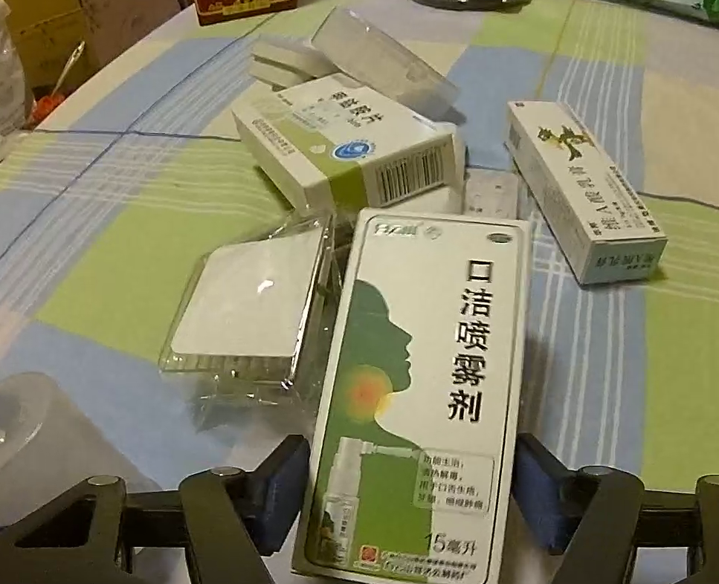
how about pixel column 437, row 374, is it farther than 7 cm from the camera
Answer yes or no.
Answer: yes
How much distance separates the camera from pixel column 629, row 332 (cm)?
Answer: 21.3
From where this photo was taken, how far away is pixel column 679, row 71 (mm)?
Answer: 375
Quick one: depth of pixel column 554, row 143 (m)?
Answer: 0.268
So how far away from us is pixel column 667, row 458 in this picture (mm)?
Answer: 172
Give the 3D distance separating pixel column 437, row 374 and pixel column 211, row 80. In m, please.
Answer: 0.370
